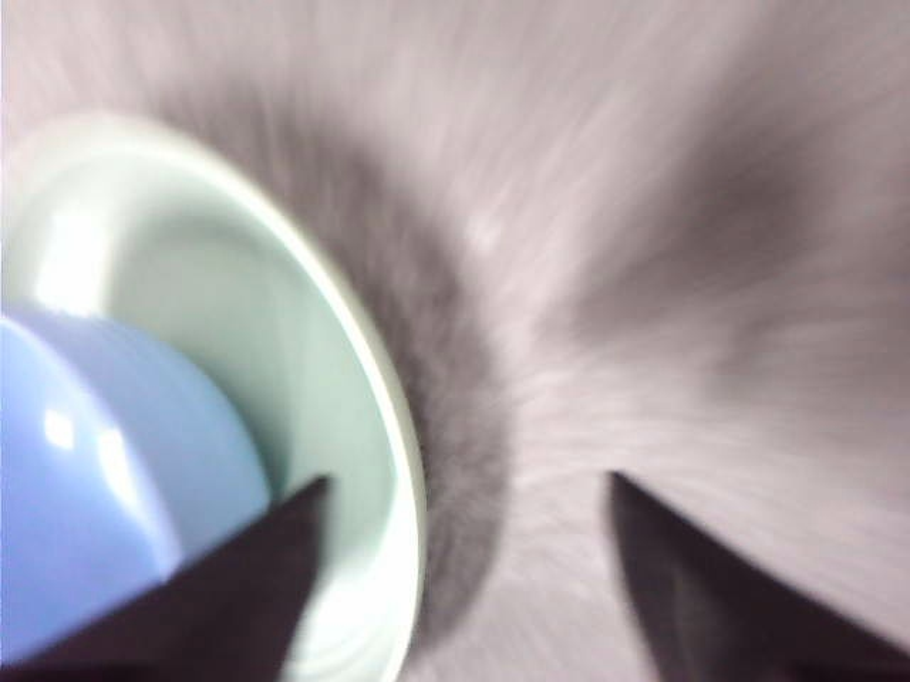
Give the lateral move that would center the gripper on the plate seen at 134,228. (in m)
Compared with the fingertips, the plate seen at 134,228 sits off to the side by 0.114 m left.
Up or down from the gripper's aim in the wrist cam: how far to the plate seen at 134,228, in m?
In the gripper's frame, the plate seen at 134,228 sits relative to its pointing line, up or down, at 0.028 m up.
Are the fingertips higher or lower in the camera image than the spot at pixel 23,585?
In the camera image, the fingertips appear higher than the spot at pixel 23,585.
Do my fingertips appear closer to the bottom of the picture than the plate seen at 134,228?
Yes.
